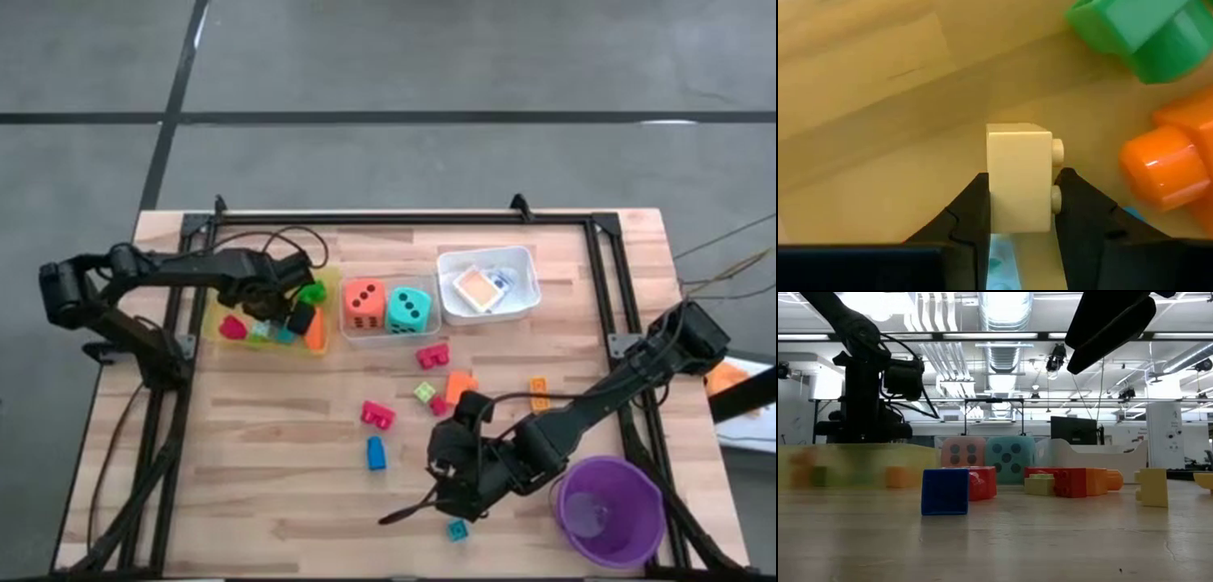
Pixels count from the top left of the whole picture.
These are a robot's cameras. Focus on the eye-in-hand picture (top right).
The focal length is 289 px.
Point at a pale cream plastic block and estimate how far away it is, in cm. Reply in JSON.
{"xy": [1018, 179], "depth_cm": 8.8}
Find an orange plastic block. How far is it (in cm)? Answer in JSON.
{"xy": [1203, 170], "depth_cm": 8.7}
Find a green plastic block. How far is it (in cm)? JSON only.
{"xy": [1150, 19], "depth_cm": 7.5}
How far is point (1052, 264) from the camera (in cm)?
12.9
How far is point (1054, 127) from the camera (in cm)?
11.5
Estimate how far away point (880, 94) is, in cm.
11.8
